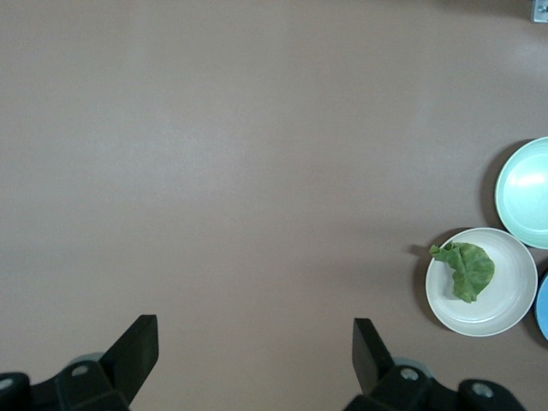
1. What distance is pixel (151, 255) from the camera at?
Around 24.3 inches.
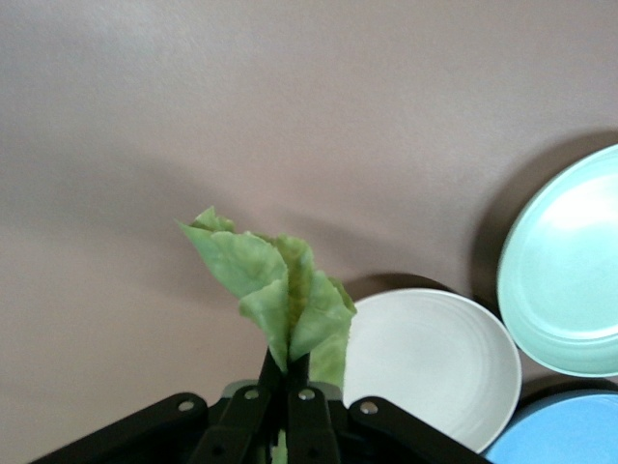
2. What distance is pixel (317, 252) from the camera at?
Around 11.9 inches.
